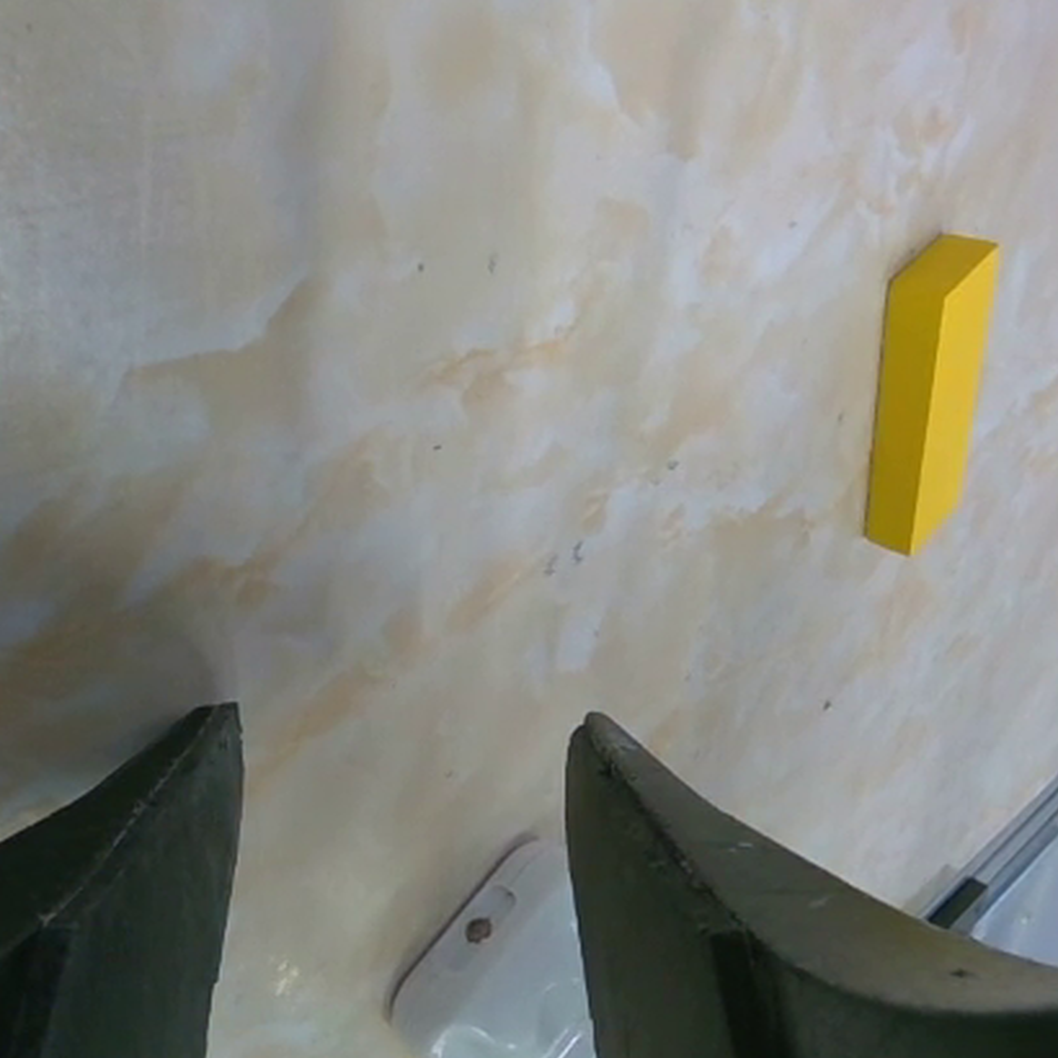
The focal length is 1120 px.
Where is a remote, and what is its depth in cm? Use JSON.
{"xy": [514, 1010], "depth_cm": 21.4}
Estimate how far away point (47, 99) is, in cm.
10.4
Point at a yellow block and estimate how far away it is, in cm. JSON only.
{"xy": [932, 390], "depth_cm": 25.3}
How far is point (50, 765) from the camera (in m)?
0.14
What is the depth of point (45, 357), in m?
0.11
